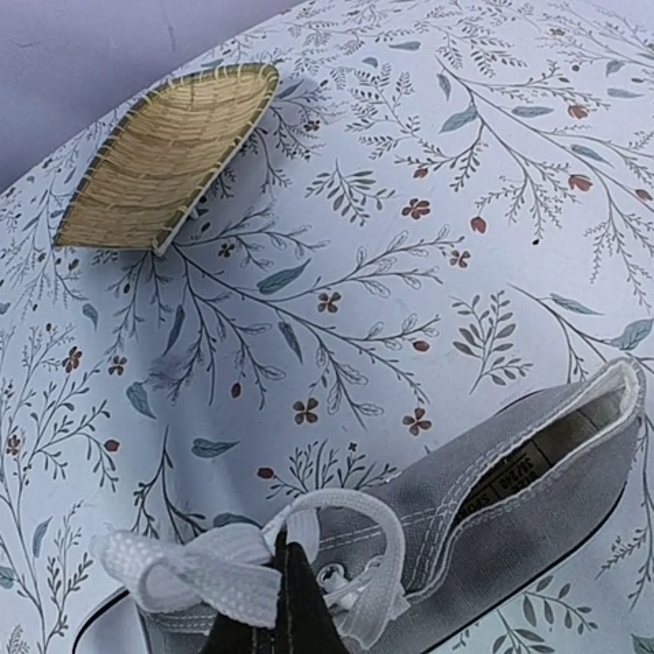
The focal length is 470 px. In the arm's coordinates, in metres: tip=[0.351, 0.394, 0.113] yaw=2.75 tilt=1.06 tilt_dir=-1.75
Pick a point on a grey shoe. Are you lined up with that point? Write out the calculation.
Grey shoe: pixel (508, 497)
Spot straight below the gripper: (272, 561)
Gap right in the picture ≈ 0.060 m
Gap up in the picture ≈ 0.015 m
Picture right, in the arm's axes = (cos(yaw), sin(yaw)) = (cos(2.75), sin(2.75)) = (-0.924, 0.382)
Picture up, in the arm's axes = (-sin(yaw), cos(yaw)) = (-0.382, -0.924)
Move = gap right × picture right + gap up × picture up = 0.060 × (-0.924, 0.382) + 0.015 × (-0.382, -0.924) = (-0.061, 0.009) m
New position = tip + move = (0.351, 0.394) + (-0.061, 0.009) = (0.290, 0.403) m
Distance to move = √((-0.061)² + 0.009²) = 0.062 m
Lined up (within 0.02 m)? 0.062 ≥ 0.02, so no
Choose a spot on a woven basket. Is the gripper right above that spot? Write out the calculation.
Woven basket: pixel (175, 141)
Spot straight below the gripper: (272, 561)
Gap right in the picture ≈ -0.120 m
Gap up in the picture ≈ 0.344 m
Picture right, in the arm's axes = (cos(yaw), sin(yaw)) = (cos(2.75), sin(2.75)) = (-0.924, 0.382)
Picture up, in the arm's axes = (-sin(yaw), cos(yaw)) = (-0.382, -0.924)
Move = gap right × picture right + gap up × picture up = -0.120 × (-0.924, 0.382) + 0.344 × (-0.382, -0.924) = (-0.021, -0.364) m
New position = tip + move = (0.351, 0.394) + (-0.021, -0.364) = (0.330, 0.030) m
Distance to move = √((-0.021)² + (-0.364)²) = 0.365 m
Lined up (within 0.02 m)? 0.365 ≥ 0.02, so no
